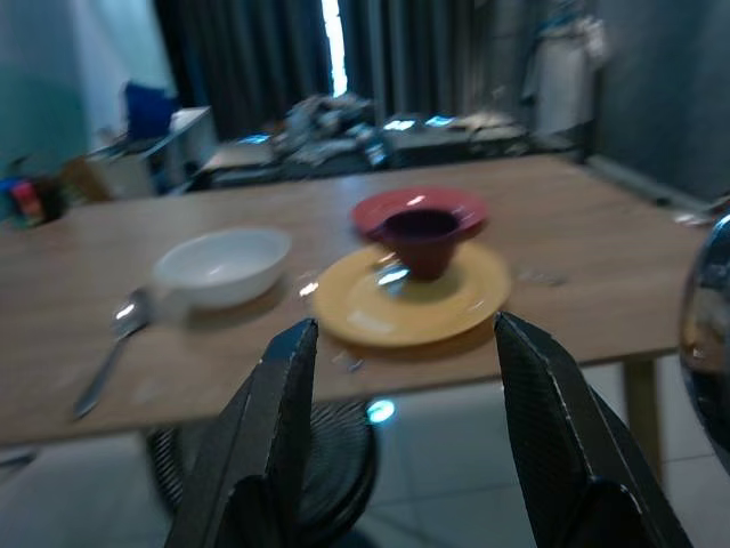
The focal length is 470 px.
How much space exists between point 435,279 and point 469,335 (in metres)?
0.092

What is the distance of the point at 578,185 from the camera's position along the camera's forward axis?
77.8 centimetres

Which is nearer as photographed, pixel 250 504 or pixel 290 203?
pixel 250 504

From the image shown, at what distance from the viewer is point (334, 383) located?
1.245ft

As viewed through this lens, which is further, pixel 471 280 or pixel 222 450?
pixel 471 280

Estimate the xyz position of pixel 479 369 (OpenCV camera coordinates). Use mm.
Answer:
(86, 76, 370)

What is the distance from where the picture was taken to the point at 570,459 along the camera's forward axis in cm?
6.8

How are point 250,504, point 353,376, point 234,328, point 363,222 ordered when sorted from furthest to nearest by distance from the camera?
point 363,222, point 234,328, point 353,376, point 250,504

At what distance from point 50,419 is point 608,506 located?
43.0 centimetres

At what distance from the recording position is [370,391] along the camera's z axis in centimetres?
36.6

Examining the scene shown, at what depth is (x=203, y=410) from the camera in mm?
369

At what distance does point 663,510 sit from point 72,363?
0.492 m

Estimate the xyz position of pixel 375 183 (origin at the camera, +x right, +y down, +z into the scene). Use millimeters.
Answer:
(9, -169, 870)

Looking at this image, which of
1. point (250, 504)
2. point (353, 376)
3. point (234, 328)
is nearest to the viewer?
point (250, 504)

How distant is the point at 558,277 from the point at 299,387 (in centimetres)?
47.2

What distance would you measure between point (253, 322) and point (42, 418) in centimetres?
18.8

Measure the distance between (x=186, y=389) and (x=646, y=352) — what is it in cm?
39.0

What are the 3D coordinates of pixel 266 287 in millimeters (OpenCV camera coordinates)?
(-112, 14, 499)

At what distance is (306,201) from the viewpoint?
82.2 centimetres

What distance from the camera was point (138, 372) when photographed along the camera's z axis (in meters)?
0.413

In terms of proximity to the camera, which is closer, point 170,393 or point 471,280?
point 170,393

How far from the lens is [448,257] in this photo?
46.9 cm

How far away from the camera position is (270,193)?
868mm
